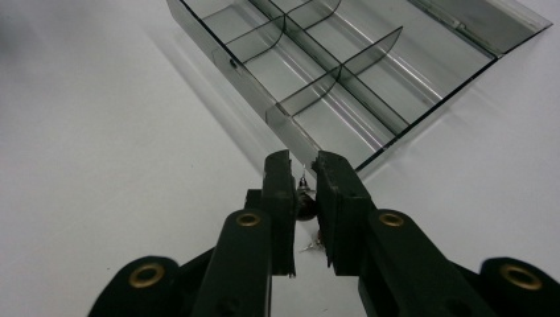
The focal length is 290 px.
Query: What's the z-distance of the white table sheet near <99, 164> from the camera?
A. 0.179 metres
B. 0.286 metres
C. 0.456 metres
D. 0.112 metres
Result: A.
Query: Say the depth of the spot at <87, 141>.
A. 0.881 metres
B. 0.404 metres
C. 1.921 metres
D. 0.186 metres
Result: D.
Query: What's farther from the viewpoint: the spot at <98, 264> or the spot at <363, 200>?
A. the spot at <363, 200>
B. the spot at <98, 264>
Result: B.
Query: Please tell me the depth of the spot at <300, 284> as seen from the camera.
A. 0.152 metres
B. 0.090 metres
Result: A.
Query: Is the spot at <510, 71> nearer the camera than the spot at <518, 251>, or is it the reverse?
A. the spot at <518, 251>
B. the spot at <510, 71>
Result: A.
